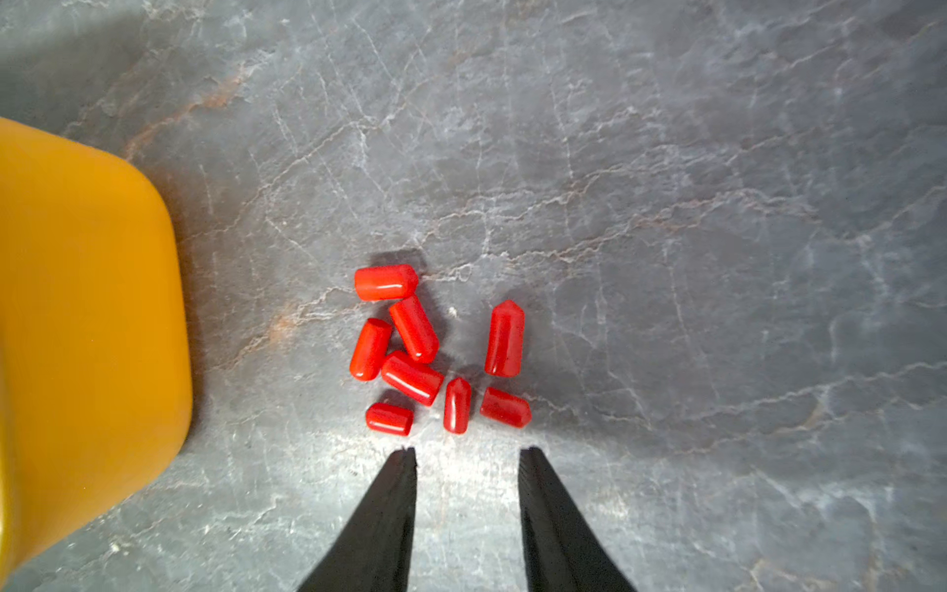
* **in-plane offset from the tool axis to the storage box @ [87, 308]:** left by 13.0 centimetres, up by 3.1 centimetres
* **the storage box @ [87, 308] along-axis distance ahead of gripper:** 3.4 centimetres
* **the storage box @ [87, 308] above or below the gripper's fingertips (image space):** above
